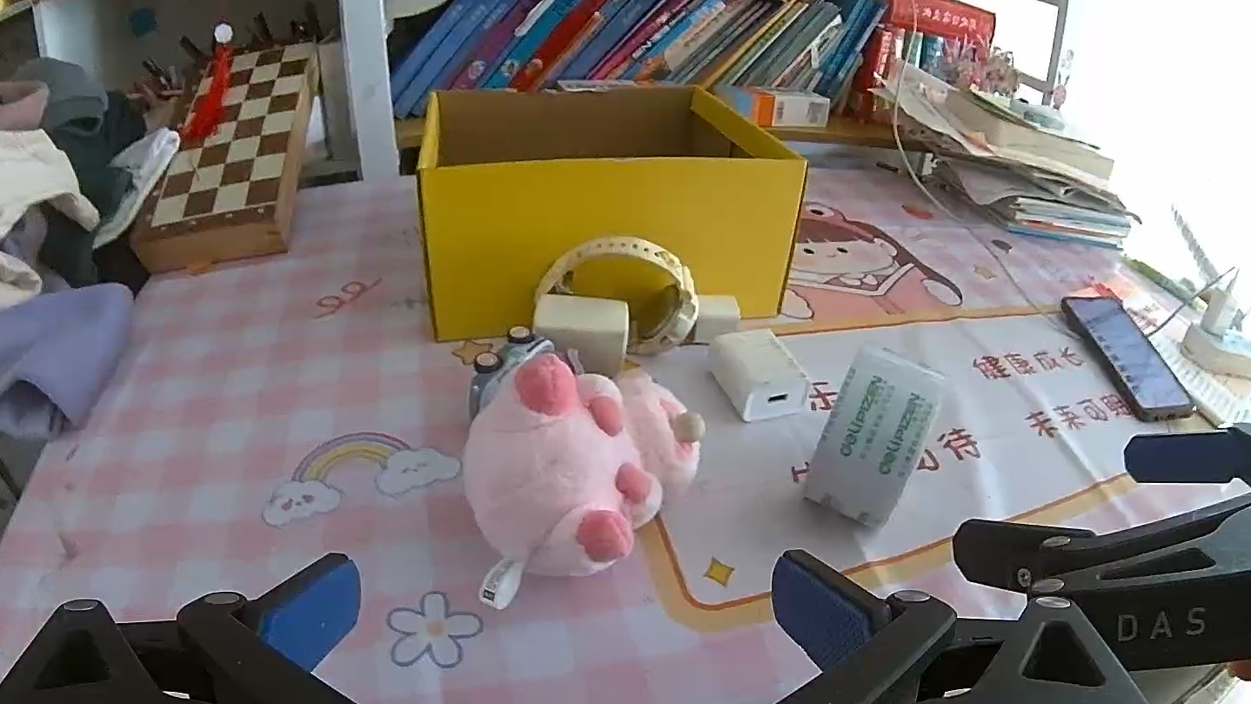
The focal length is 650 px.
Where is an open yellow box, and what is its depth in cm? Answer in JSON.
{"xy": [494, 222], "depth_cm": 36.4}
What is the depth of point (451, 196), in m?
0.35
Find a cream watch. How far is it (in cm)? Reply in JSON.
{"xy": [619, 289], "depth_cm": 39.0}
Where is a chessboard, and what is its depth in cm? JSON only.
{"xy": [237, 158], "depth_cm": 50.8}
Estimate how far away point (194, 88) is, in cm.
55.4
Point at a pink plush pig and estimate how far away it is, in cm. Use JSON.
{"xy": [567, 472], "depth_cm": 24.0}
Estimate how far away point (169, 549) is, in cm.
27.7
